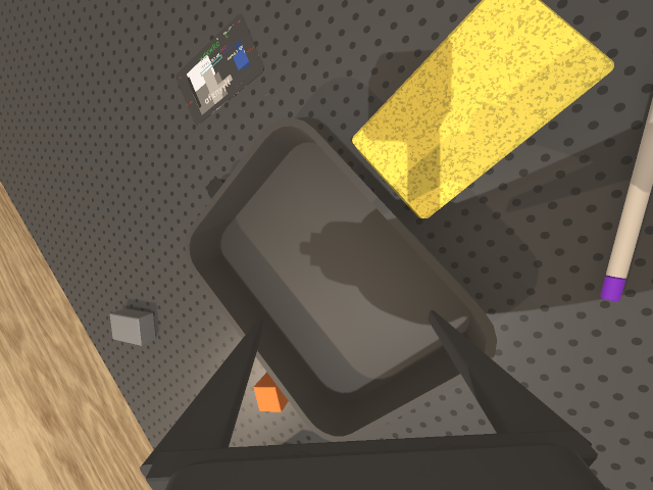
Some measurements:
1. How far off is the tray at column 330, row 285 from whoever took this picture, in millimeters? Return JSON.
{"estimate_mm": 195}
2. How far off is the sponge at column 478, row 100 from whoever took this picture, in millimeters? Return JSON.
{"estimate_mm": 118}
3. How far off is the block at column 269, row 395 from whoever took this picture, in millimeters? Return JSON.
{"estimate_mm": 203}
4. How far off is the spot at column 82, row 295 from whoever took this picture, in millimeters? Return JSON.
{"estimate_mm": 317}
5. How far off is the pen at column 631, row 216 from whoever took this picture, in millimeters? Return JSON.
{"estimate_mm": 129}
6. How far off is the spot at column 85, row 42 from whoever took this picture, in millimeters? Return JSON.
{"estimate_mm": 261}
